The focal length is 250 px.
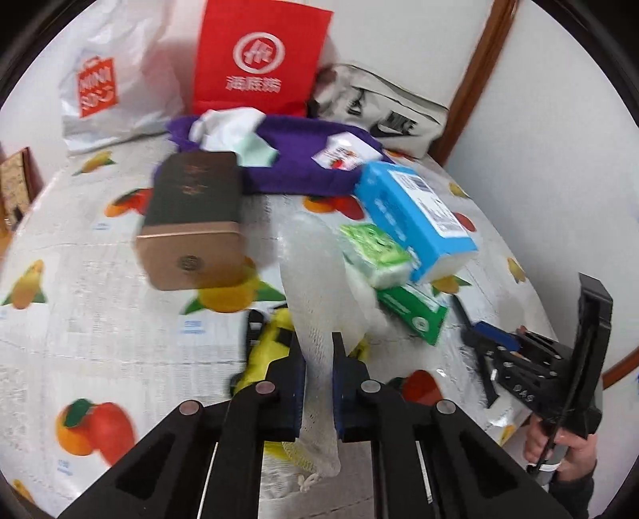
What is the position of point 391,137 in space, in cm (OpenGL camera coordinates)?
(17.2, 31.4, -46.9)

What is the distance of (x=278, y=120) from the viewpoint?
0.378 meters

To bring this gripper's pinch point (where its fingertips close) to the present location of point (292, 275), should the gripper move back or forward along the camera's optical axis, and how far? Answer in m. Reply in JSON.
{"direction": "back", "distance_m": 0.019}

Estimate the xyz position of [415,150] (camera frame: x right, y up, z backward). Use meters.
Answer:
(0.247, 0.315, -0.513)

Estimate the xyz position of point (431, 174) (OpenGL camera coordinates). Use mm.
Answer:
(277, 247, -504)

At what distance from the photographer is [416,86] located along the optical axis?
0.499 metres

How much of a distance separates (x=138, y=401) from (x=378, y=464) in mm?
159

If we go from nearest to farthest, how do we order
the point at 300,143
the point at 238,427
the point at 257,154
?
the point at 238,427 < the point at 257,154 < the point at 300,143

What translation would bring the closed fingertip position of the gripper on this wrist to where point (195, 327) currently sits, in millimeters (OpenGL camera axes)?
(-90, -3, -35)

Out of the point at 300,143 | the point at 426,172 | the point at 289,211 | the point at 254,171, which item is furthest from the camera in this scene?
the point at 426,172

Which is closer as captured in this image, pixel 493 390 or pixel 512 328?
pixel 493 390

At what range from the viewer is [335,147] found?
0.354m

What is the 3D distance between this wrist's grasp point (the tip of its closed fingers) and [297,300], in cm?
3.4

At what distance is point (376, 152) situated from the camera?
1.174 ft

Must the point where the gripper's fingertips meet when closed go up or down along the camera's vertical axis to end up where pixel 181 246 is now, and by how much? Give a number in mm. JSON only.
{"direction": "up", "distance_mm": 55}

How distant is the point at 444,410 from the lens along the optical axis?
61mm

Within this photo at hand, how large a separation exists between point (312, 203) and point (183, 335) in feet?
0.682

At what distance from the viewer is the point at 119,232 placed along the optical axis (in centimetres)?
19.1

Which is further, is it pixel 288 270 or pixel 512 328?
pixel 512 328

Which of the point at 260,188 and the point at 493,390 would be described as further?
the point at 260,188

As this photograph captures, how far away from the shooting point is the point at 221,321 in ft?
0.575

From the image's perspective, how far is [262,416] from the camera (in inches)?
2.61

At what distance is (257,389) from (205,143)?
0.320 meters

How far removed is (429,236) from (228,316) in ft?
0.648

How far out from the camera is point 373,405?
0.222 feet

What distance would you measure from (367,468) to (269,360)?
0.354 feet

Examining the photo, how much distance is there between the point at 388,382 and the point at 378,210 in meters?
0.198
